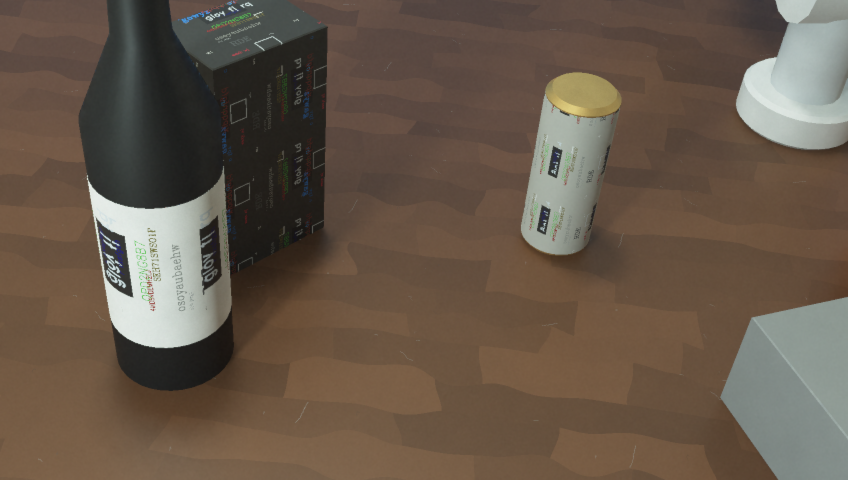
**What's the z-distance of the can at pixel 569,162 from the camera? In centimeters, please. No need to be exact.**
74

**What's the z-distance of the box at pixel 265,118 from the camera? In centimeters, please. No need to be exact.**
70

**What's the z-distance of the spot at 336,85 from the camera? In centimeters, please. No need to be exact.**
96

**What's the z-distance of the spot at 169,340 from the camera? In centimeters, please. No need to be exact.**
65

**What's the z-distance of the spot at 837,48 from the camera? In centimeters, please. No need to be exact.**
89

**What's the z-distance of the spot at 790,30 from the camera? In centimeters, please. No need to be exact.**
91

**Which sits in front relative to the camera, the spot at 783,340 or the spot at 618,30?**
spot at 783,340

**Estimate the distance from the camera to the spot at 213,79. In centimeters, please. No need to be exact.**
65

